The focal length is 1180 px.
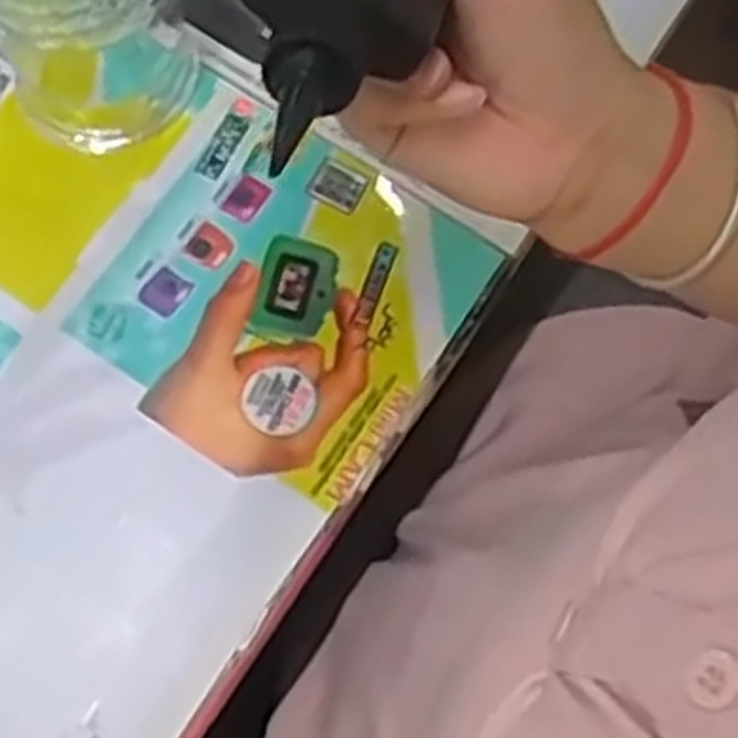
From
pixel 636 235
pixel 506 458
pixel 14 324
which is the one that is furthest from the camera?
pixel 506 458

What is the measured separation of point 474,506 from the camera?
55.1 cm

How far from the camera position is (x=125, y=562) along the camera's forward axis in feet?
1.48

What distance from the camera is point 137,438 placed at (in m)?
0.46

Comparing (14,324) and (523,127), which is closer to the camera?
(523,127)

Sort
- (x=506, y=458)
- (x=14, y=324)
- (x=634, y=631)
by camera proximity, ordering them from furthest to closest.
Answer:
(x=506, y=458), (x=14, y=324), (x=634, y=631)

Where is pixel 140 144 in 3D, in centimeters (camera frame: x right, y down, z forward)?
(-9.8, -9.6, 49.6)

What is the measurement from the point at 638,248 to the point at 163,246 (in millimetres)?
197

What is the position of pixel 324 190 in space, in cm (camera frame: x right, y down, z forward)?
(-2.0, -7.6, 49.7)

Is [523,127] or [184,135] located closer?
[523,127]

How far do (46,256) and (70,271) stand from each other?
12 millimetres

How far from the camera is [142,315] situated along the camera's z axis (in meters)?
0.47

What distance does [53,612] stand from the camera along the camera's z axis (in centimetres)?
44.0

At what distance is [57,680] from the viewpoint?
0.43 m

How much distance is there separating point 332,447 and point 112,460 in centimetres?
8.7

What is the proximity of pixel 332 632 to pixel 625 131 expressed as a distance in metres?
0.29

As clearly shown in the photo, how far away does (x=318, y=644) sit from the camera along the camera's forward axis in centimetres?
54.9

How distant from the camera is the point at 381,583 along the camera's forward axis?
0.54m

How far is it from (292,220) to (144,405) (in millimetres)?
100

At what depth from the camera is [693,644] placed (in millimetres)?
310

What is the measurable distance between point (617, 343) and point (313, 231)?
0.624ft

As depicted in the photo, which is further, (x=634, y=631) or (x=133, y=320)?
(x=133, y=320)

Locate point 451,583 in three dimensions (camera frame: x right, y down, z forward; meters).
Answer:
(0.032, 0.087, 0.487)
